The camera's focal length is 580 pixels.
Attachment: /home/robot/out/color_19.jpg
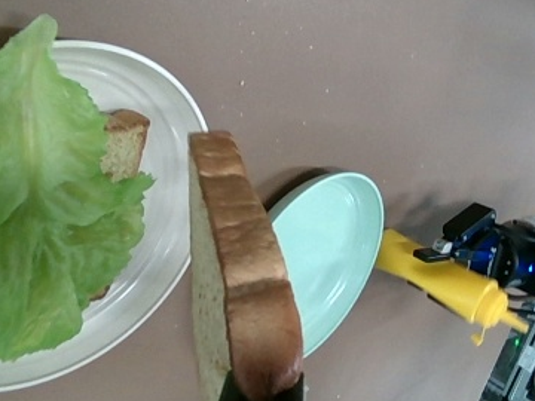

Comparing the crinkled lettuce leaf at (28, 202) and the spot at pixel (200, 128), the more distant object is the spot at pixel (200, 128).
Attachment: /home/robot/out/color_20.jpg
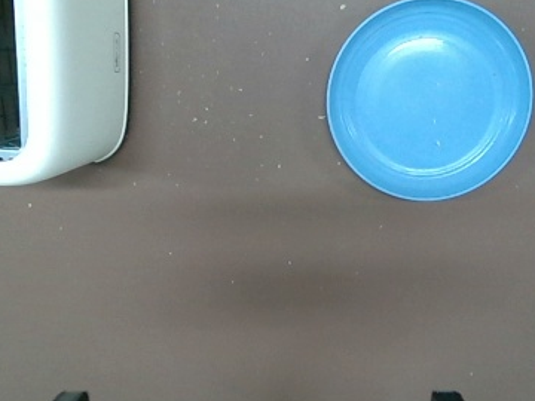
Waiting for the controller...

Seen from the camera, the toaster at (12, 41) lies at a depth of 481 mm.
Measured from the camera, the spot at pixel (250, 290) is 647 mm away.
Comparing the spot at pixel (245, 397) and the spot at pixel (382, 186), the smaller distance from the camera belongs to the spot at pixel (382, 186).
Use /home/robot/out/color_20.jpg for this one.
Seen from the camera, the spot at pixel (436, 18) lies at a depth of 542 mm.
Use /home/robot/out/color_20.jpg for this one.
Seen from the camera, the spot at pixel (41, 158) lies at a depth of 467 mm.
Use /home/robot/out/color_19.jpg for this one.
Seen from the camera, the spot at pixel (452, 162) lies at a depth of 703 mm.
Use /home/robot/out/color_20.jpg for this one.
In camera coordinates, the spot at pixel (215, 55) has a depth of 588 mm.
